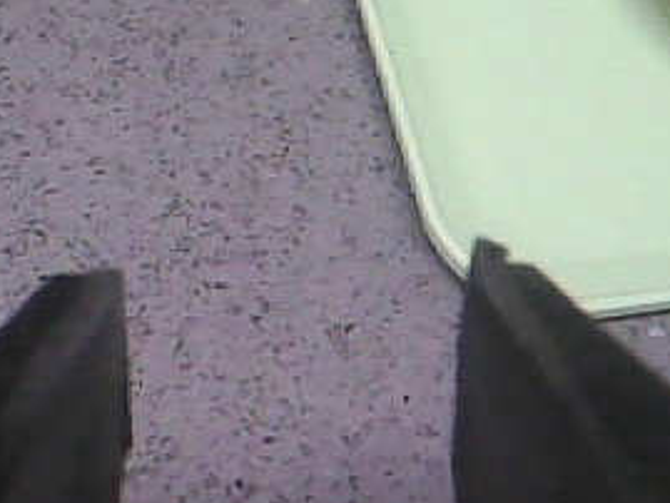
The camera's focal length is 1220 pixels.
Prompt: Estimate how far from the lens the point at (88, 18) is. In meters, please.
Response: 0.341 m

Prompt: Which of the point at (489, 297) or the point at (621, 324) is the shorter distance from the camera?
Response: the point at (489, 297)

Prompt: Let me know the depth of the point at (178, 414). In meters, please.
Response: 0.289 m

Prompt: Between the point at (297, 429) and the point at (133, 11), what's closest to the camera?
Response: the point at (297, 429)

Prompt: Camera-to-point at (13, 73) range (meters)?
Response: 0.327 m

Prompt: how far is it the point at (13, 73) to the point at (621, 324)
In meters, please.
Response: 0.173 m

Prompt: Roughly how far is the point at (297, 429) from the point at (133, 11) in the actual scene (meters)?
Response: 0.130 m

